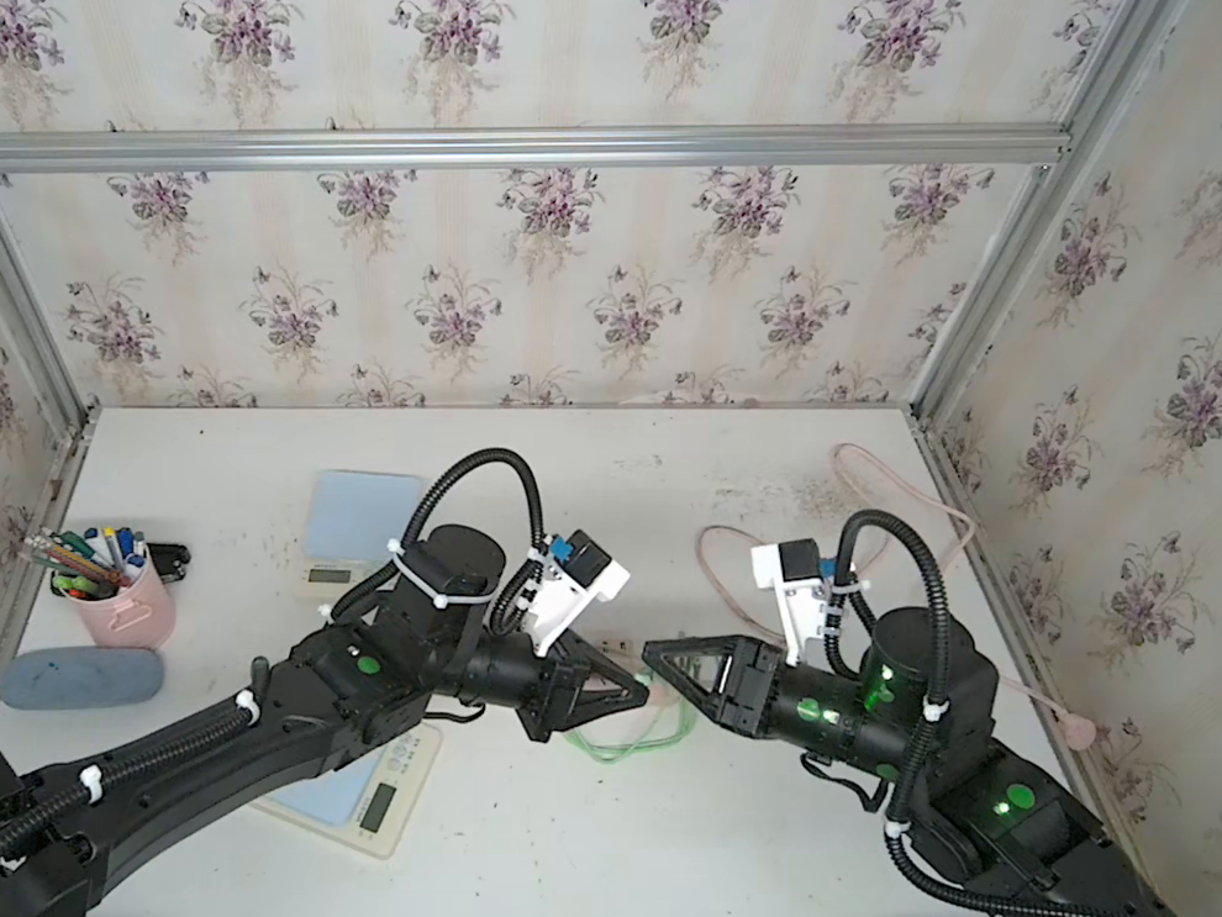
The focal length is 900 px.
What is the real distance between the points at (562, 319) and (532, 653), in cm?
61.3
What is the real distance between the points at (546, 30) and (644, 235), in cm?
26.6
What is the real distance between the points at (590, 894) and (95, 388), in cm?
89.1
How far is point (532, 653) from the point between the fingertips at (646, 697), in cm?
11.0
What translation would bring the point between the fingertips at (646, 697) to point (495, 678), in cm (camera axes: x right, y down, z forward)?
-11.9, -2.7, -5.7
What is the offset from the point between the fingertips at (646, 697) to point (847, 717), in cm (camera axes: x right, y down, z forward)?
11.3, -1.1, -10.9
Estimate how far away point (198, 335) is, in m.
1.167
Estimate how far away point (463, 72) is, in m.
0.938
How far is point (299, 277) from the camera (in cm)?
111.3
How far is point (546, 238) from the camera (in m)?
1.082
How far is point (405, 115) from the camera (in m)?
0.966
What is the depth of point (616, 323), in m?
1.170
